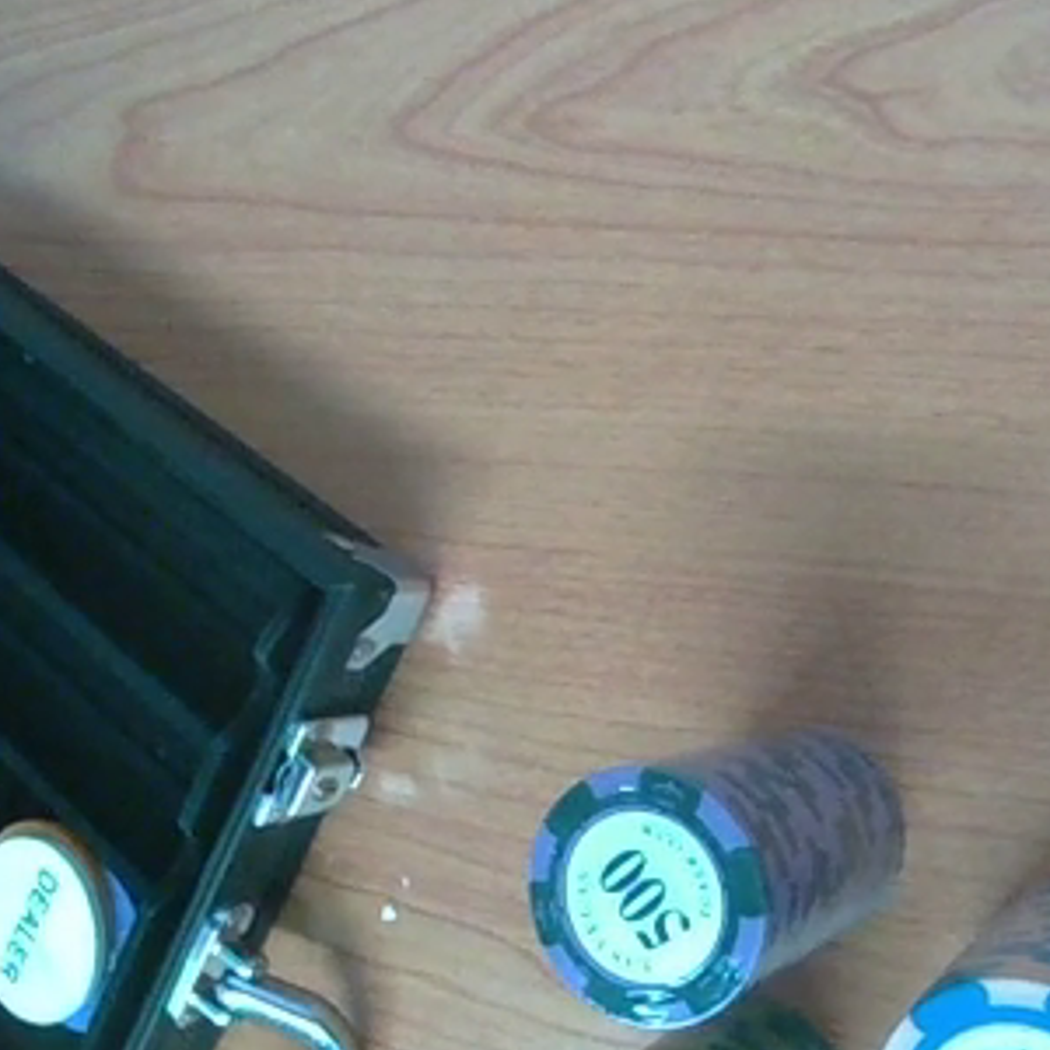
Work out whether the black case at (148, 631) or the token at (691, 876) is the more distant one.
The black case is further.
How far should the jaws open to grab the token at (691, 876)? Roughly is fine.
It's about 0.04 m across.
